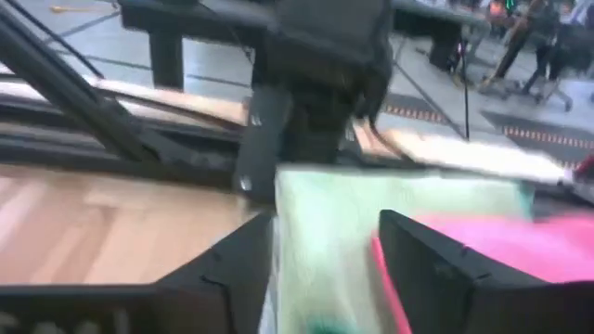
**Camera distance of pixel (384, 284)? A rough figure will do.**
6 inches

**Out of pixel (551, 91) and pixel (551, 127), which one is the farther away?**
pixel (551, 91)

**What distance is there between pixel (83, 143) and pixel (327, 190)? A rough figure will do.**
8 inches

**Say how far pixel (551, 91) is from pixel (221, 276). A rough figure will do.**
208 inches

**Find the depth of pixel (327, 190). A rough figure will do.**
8 inches

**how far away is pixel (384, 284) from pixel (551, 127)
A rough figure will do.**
166 inches

